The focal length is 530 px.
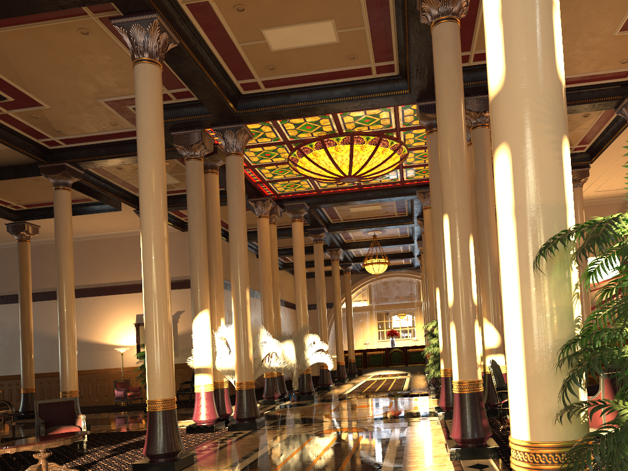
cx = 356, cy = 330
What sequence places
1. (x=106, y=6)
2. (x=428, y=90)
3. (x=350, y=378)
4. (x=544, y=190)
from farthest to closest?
(x=350, y=378) → (x=428, y=90) → (x=106, y=6) → (x=544, y=190)

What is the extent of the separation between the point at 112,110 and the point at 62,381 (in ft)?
18.8

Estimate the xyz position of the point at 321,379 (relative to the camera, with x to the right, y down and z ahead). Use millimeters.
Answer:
(-1233, 1779, 19190)

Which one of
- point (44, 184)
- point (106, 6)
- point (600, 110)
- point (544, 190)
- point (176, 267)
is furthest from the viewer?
point (176, 267)

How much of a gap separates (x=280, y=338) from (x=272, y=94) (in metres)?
7.13

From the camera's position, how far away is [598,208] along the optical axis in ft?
64.7

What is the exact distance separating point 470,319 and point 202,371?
5.91 meters

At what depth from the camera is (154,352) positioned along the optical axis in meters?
6.85

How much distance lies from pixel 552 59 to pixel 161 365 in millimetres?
5826

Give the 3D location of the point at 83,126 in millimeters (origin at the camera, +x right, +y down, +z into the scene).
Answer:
(-5489, -4067, 10636)

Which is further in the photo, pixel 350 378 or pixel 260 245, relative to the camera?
pixel 350 378

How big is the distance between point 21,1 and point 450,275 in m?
6.24

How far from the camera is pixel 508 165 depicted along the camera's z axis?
245 centimetres

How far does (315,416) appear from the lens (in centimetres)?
1164

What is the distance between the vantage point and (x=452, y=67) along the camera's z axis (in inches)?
257

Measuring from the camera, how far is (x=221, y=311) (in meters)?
11.3

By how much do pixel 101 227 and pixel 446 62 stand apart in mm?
15967

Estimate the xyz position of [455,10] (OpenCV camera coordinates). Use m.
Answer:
(1.18, -3.95, 6.57)

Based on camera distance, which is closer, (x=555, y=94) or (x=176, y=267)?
(x=555, y=94)

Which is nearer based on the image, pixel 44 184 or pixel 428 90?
pixel 428 90

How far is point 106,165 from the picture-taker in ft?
39.3

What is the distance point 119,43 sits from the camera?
313 inches

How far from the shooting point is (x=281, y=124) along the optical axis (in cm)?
1113
